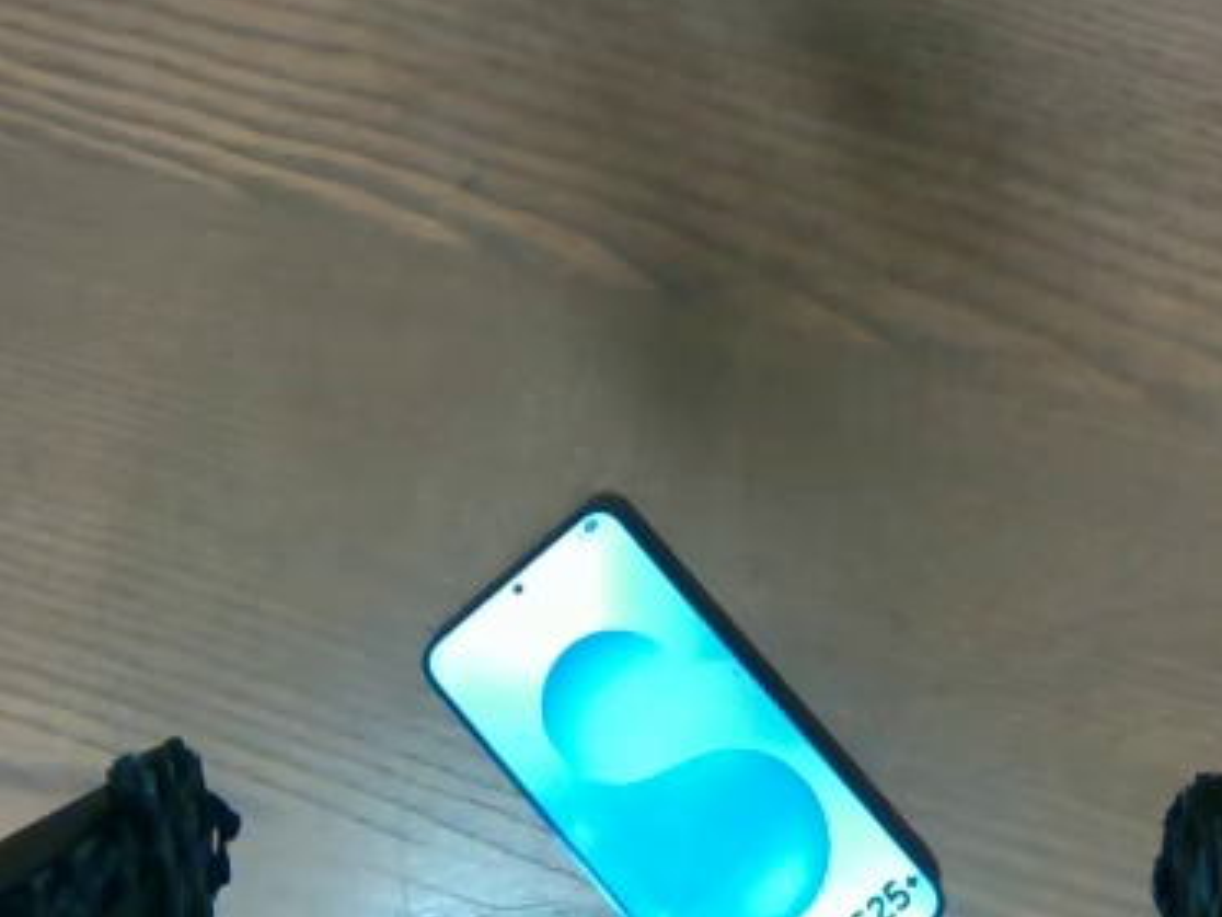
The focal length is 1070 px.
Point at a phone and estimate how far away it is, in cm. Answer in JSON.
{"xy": [734, 836], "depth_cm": 30.8}
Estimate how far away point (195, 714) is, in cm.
31.9
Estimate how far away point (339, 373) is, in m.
0.334
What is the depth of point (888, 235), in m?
0.344
